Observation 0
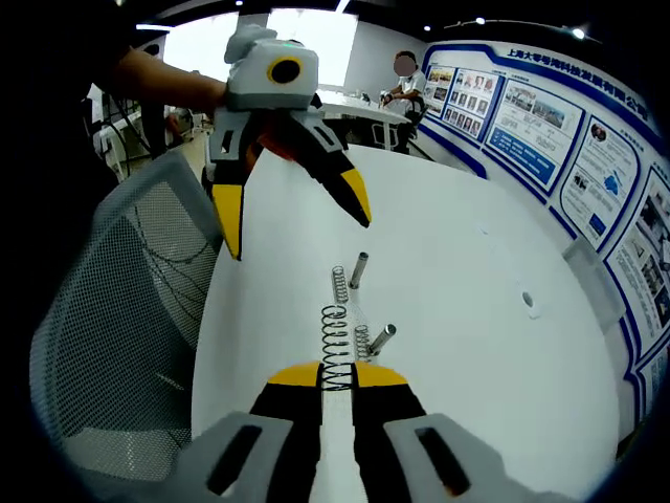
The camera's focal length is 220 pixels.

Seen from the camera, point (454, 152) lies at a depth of 269.8 centimeters.
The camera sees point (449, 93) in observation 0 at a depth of 249.3 centimeters.
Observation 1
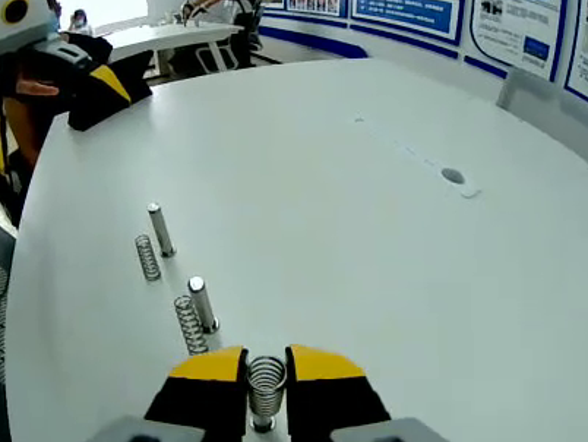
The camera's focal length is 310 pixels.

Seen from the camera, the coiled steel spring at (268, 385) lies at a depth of 10.2 centimeters.
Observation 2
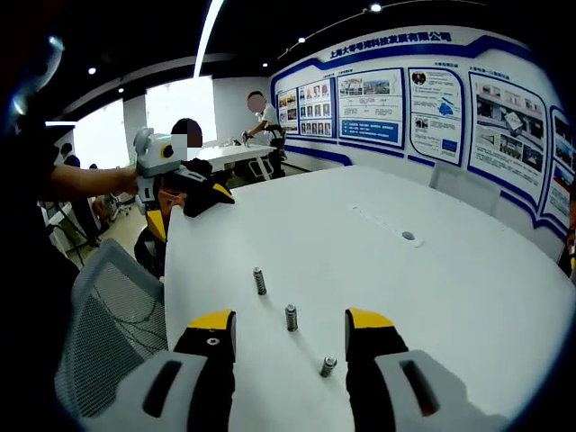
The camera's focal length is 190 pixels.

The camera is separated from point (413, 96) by 143.7 centimeters.
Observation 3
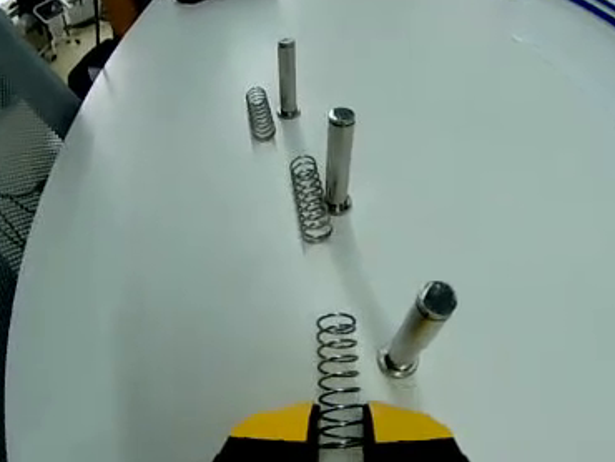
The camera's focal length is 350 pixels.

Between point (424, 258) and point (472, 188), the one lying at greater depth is point (472, 188).
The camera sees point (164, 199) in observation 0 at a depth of 22.6 centimeters.
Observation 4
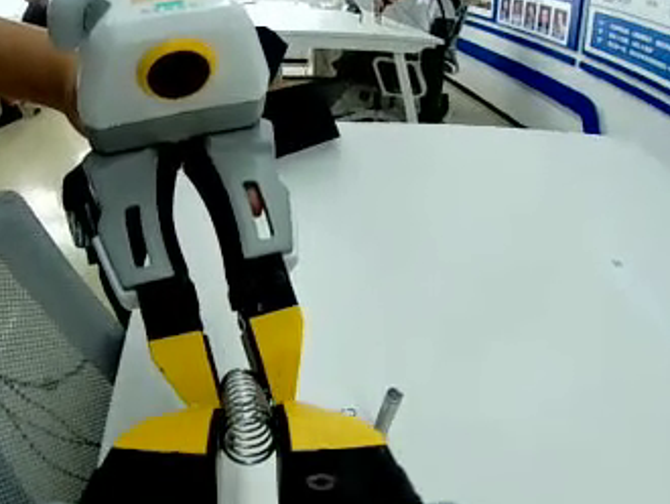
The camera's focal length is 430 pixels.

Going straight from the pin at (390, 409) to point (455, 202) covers 39.0 centimeters.
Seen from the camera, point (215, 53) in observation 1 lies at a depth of 194.7 centimeters.
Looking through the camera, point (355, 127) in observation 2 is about 238.1 centimeters away.
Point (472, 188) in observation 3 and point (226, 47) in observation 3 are 29.5 centimeters apart.
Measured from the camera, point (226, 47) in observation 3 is 34.0 centimeters away.
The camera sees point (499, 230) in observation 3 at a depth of 17.8 centimeters.
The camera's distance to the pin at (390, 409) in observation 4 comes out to 26.2 centimeters.
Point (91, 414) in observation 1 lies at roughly 15.7 centimeters from the camera.
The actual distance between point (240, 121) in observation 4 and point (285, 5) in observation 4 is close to 401.4 centimeters.
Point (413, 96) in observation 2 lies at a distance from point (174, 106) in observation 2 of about 456.5 centimeters.
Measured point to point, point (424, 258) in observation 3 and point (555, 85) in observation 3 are 33.3 centimeters apart.
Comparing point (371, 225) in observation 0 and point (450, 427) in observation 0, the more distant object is point (371, 225) in observation 0.
